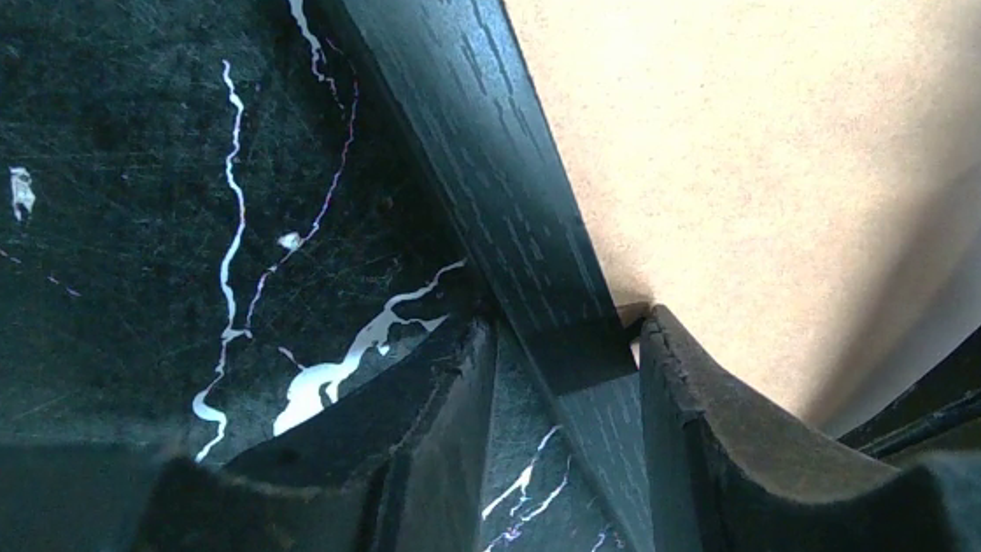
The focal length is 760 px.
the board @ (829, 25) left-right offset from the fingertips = 47 millimetres right.
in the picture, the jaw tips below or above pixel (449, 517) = Above.
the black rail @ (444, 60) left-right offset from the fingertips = 16 millimetres left.
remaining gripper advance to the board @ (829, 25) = 30 millimetres.
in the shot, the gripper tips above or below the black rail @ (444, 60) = Below.
